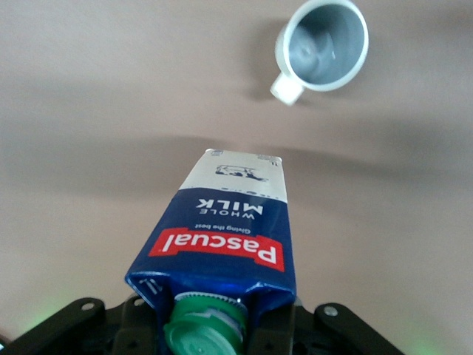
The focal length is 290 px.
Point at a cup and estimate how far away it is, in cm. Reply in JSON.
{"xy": [321, 51], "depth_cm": 36.3}
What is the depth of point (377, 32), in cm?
35.7
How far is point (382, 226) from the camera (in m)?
0.456
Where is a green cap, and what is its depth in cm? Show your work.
Position in the image: (208, 325)
Opposite edges: (168, 323), (245, 323)
Size in the image = 245 - 168 = 77 px
Physical size ≈ 2.8 cm
Depth = focal length * physical size / size in the image = 290 * 2.8 / 77 = 10.5 cm
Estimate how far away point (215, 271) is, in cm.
10.2
